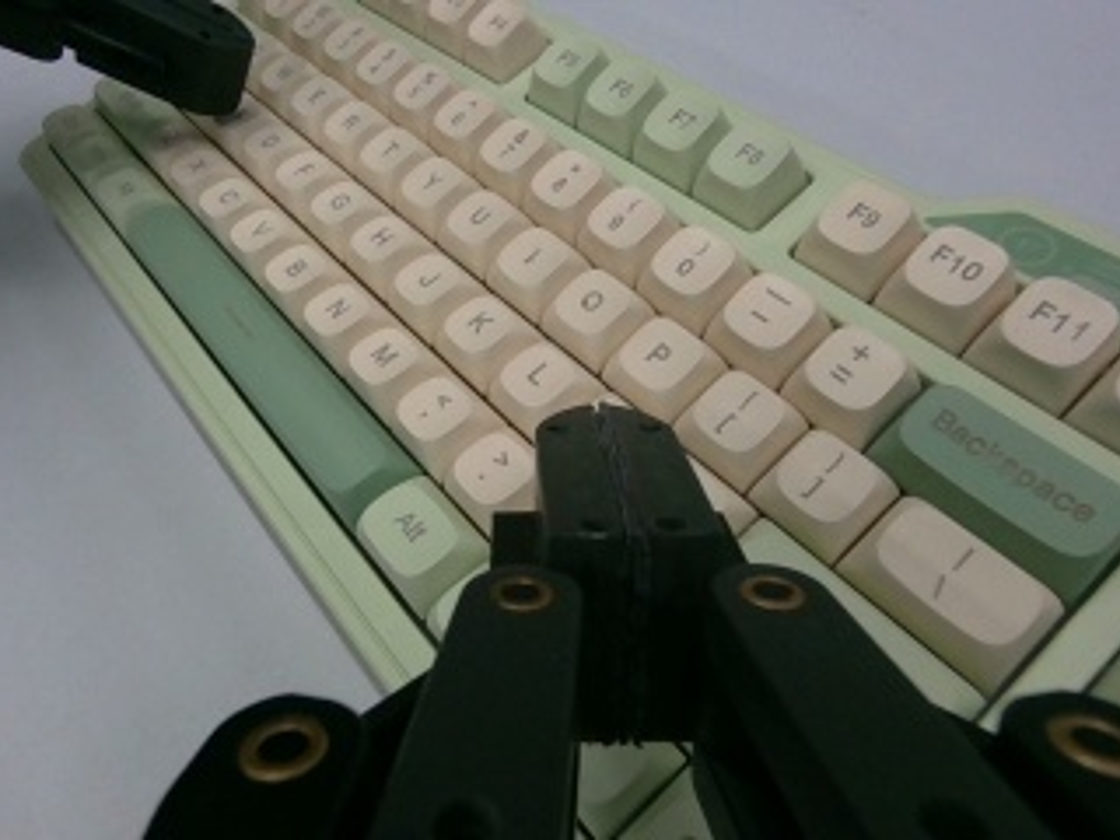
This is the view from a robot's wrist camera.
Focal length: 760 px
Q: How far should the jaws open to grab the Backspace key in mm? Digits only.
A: 17
